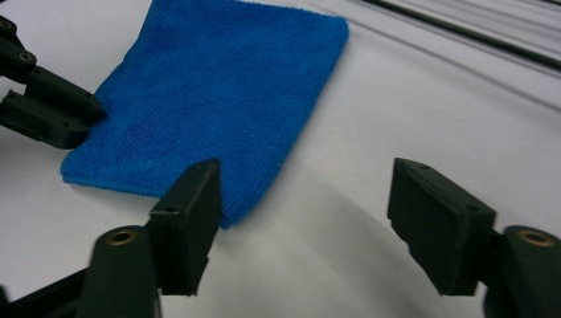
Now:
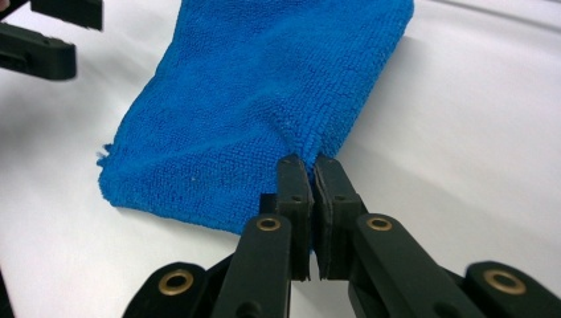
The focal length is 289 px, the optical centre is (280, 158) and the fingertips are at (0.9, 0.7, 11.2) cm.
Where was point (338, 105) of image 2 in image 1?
[287, 123]
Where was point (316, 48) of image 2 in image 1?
[272, 75]
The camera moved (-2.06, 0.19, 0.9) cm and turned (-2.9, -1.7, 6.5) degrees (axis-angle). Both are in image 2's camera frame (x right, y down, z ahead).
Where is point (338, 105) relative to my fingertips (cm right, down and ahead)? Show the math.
In image 1: (287, 123)
Lens distortion: small
Corrected for the turn = (287, 123) rotated by (2.9, 1.7, -6.5) degrees = (291, 107)
Disparity in x = 291 − 338 = -47 px
Pixels from centre = 291 − 280 = 11 px
Depth = (focal length × move right − pixels from centre × move ahead) ÷ disparity = (289 × (-2.06) − 11 × 0.9) ÷ (-47) = (-595.34 − 9.9) ÷ (-47) = -605.24 ÷ (-47) = 12.9 cm
Right of the camera = (x − centre x) × depth ÷ focal length = (338 − 280) × 12.9 ÷ 289 = 2.6 cm
Down from the camera = (y − centre y) × depth ÷ focal length = (105 − 158) × 12.9 ÷ 289 = -2.4 cm
From the fingertips = (right, down, depth) − fingertips = (2.6, -2.4, 12.9) − (0.9, 0.7, 11.2) = (1.7, -3.1, 1.7) cm
If I closed now, would that point be between the fingertips? no
